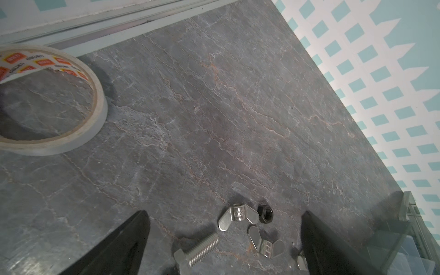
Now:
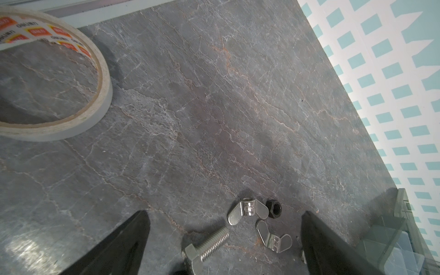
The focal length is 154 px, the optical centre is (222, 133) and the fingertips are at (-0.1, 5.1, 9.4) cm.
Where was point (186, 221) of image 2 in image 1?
[176, 227]
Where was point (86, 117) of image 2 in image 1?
[82, 132]
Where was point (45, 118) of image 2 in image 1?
[47, 135]
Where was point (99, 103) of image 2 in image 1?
[94, 119]
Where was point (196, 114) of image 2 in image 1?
[185, 126]
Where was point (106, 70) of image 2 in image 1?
[101, 90]
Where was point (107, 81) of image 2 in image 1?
[101, 100]
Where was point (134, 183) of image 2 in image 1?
[126, 191]
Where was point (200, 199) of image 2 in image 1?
[190, 205]
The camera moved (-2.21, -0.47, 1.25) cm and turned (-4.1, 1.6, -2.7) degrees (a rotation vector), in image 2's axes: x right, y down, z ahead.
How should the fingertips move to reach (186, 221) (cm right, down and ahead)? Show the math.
Same point in image 1: (176, 227)
Lens distortion: small
Corrected for the turn = (176, 227) rotated by (4.1, -1.6, 2.7) degrees = (169, 211)
Disparity in x = 169 − 186 = -17 px
Pixels from centre = 169 − 222 = -53 px
Depth = (focal length × move right − pixels from centre × move ahead) / disparity = (154 × (-2.21) − (-53) × 1.25) / (-17) = (-340.34 − (-66.25)) / (-17) = -274.09 / (-17) = 16.1 cm
Right of the camera ≈ -3.8 cm
Down from the camera ≈ 8.7 cm
From the fingertips = (right, down, depth) − fingertips = (-3.8, 8.7, 16.1) − (-0.1, 5.1, 9.4) = (-3.7, 3.6, 6.7) cm
Between the fingers? no
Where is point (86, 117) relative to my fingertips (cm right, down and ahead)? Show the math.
Same point in image 1: (82, 132)
Lens distortion: small
Corrected for the turn = (82, 132) rotated by (4.1, -1.6, 2.7) degrees = (74, 114)
Disparity in x = 74 − 86 = -12 px
Pixels from centre = 74 − 222 = -148 px
Depth = (focal length × move right − pixels from centre × move ahead) / disparity = (154 × (-2.21) − (-148) × 1.25) / (-12) = (-340.34 − (-185)) / (-12) = -155.34 / (-12) = 12.9 cm
Right of the camera ≈ -11.5 cm
Down from the camera ≈ -1.2 cm
From the fingertips = (right, down, depth) − fingertips = (-11.5, -1.2, 12.9) − (-0.1, 5.1, 9.4) = (-11.4, -6.3, 3.5) cm
Between the fingers? no
